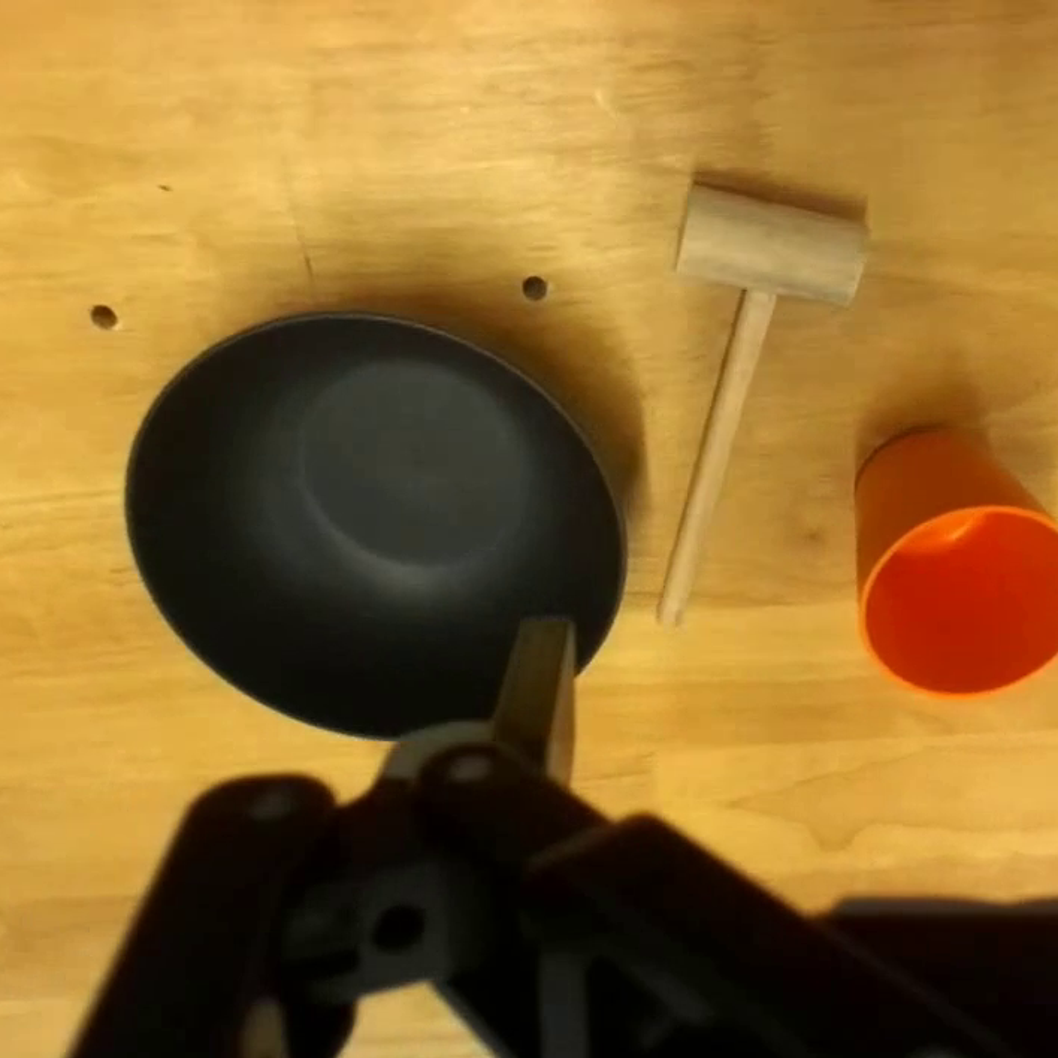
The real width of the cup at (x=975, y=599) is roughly 10.1 centimetres.
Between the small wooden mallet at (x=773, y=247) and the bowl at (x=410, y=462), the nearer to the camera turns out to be the small wooden mallet.
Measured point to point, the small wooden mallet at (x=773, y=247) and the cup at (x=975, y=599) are 15.8 centimetres apart.
